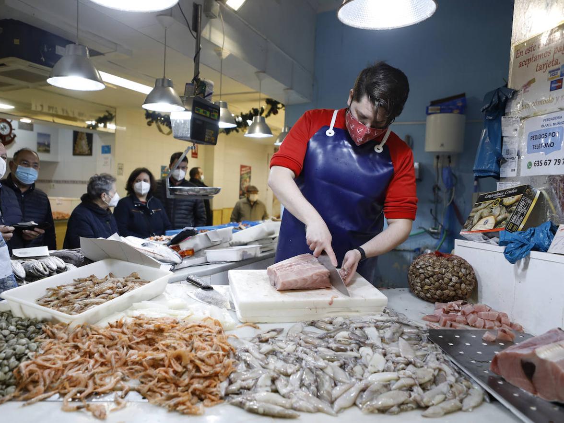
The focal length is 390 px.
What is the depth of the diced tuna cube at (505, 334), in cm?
156.5
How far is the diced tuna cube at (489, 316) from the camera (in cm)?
187.7
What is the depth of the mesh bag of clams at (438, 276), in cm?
218.9
